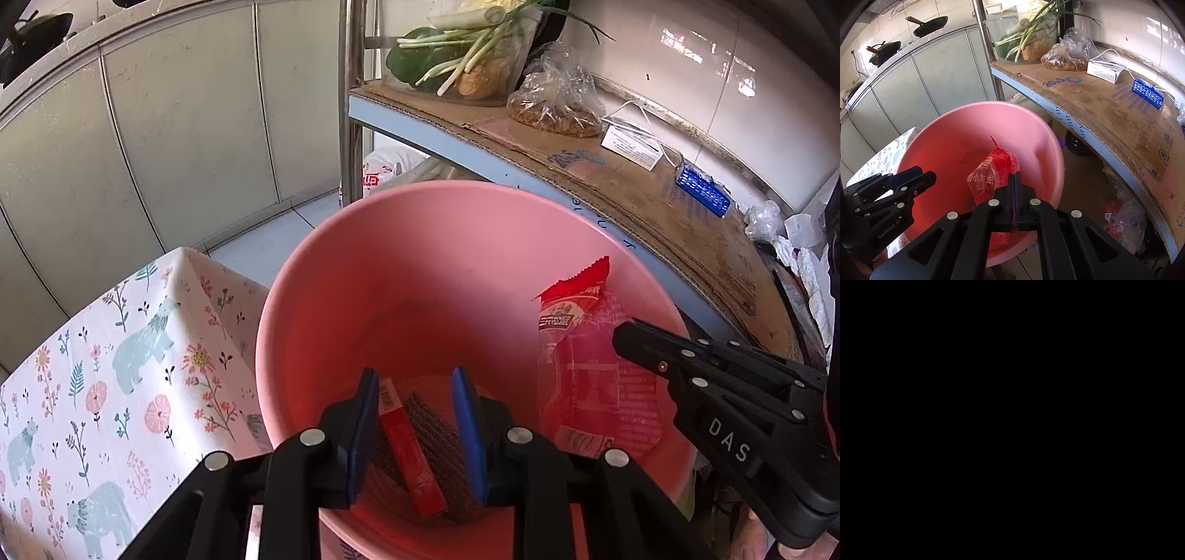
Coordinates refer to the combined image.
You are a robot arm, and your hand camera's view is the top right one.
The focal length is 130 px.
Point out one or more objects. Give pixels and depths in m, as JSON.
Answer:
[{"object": "white box", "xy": [1103, 71], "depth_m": 0.182}, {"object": "bagged food", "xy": [1064, 58], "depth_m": 0.239}]

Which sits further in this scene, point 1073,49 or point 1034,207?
point 1073,49

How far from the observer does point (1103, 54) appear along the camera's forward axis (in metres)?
0.338

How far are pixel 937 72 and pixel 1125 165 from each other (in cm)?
98.5

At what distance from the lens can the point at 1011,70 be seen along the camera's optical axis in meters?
0.304

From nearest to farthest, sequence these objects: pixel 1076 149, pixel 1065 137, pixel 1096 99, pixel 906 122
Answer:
pixel 1096 99, pixel 1076 149, pixel 1065 137, pixel 906 122

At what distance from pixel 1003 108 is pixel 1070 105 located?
3.82 inches

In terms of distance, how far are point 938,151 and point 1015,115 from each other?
0.152 meters

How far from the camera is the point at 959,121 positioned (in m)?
0.217

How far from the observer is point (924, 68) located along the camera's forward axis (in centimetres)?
62.2

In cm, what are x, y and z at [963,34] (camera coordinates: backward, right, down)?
(-59.6, -32.1, -69.2)

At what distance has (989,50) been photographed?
38.4 cm

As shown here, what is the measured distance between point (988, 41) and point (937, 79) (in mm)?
561

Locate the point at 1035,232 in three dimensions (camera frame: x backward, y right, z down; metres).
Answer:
(-0.078, 0.016, 0.064)

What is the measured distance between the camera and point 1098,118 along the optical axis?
0.446ft

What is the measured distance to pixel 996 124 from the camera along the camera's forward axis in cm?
22.3

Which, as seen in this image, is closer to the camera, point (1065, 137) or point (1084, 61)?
point (1084, 61)

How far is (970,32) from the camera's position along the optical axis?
23.84 inches
